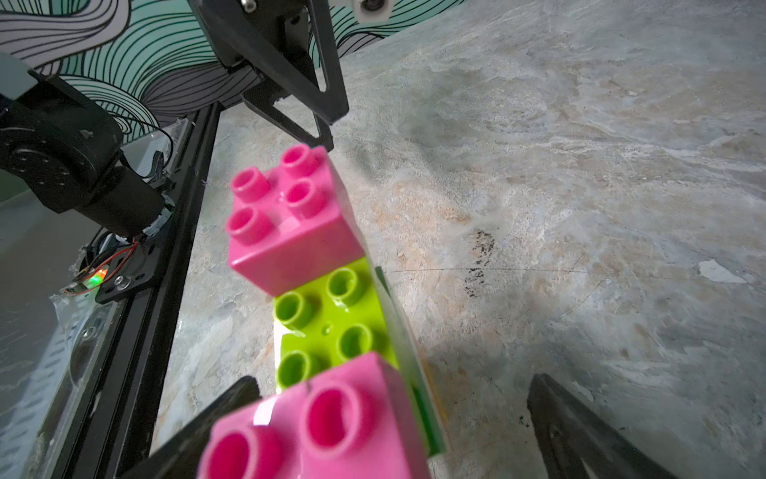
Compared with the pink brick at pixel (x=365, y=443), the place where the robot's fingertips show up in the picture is higher.
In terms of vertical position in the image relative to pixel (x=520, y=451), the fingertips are further up.
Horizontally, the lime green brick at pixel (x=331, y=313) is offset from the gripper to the left.
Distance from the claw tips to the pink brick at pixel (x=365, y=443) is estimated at 5.9 centimeters.
